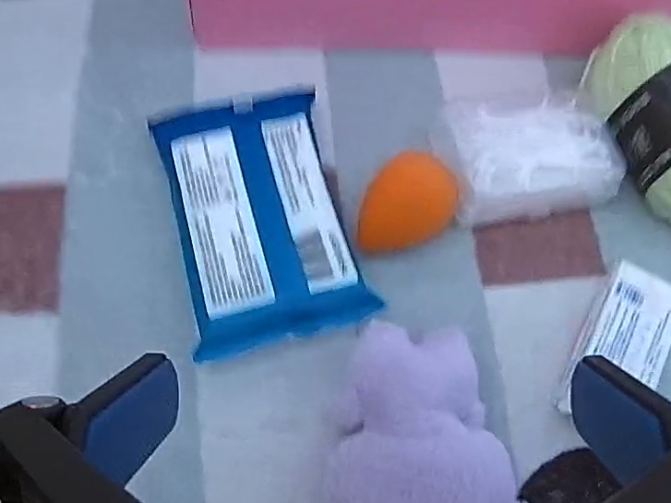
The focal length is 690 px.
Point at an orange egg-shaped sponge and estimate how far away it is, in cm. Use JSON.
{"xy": [410, 197], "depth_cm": 30.5}
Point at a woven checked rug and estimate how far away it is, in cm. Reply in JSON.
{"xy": [20, 260], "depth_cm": 29.2}
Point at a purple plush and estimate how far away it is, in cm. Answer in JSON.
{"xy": [415, 477], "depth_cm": 24.8}
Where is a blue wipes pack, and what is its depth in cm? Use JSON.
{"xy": [267, 252], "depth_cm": 29.0}
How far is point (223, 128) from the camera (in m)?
0.320
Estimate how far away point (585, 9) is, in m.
0.371
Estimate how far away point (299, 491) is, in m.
0.267
